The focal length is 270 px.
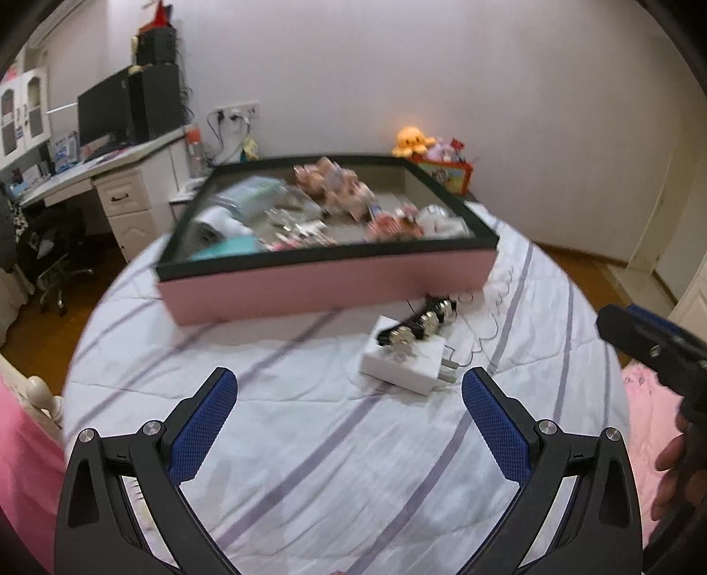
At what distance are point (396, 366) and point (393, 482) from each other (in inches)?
2.86

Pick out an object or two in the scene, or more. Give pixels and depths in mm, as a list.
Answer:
- striped bedsheet (336, 465): 130 mm
- white charger plug (404, 361): 165 mm

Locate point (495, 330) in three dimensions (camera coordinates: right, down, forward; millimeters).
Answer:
(127, 34, 207)

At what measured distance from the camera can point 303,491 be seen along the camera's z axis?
0.117 metres

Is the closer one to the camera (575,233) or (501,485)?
(501,485)

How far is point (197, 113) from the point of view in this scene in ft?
3.463

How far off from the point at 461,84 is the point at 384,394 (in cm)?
150.3

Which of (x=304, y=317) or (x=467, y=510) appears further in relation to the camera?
(x=304, y=317)

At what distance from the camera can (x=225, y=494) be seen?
0.108 m

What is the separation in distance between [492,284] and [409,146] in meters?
1.083

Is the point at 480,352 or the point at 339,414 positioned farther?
the point at 480,352

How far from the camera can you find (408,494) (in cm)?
11.7

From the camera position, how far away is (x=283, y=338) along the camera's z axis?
0.195 m

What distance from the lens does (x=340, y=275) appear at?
198 millimetres

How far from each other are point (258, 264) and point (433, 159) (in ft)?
3.951

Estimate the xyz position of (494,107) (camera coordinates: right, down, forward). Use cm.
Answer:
(79.8, -98.8, 106.4)

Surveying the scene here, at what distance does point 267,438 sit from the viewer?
0.138 metres

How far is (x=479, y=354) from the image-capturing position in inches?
7.50
